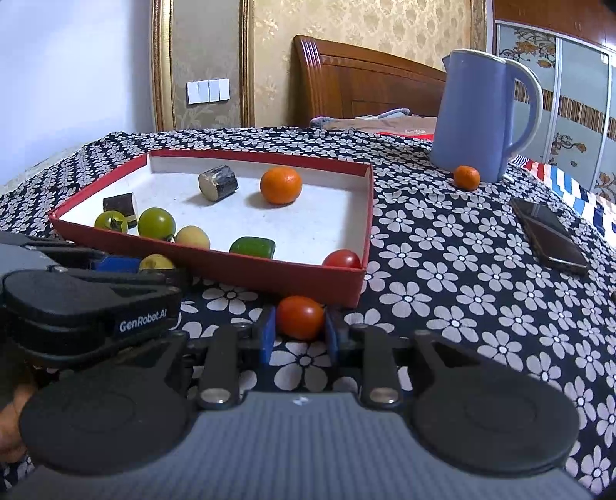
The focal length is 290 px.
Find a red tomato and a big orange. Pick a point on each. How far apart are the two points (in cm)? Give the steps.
Red tomato: at (300, 316), depth ≈ 13.7 cm
Big orange: at (281, 183), depth ≈ 28.1 cm
Gap across the image ≈ 9.7 cm
Depth gap = 28.1 − 13.7 = 14.4 cm
Total distance = √(gap across the image² + depth gap²) = √(9.7² + 14.4²) = 17.4 cm
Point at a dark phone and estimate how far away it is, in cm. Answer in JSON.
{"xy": [539, 235], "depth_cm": 24.8}
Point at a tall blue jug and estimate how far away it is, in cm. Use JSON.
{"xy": [476, 113], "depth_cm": 38.3}
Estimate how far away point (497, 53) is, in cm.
222.8
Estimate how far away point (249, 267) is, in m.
0.177
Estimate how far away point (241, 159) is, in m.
0.349
